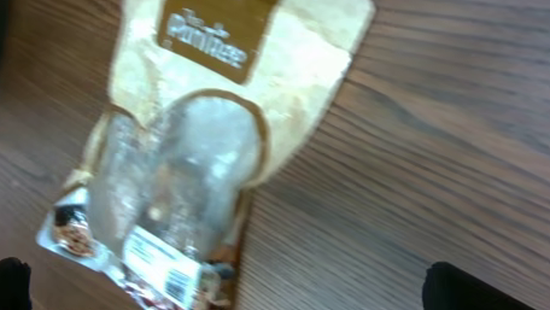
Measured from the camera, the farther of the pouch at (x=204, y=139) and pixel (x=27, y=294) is the pouch at (x=204, y=139).
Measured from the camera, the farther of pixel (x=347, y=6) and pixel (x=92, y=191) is pixel (x=92, y=191).
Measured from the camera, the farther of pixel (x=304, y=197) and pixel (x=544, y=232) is pixel (x=304, y=197).
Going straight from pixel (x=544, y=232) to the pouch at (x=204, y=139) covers 0.17 metres.
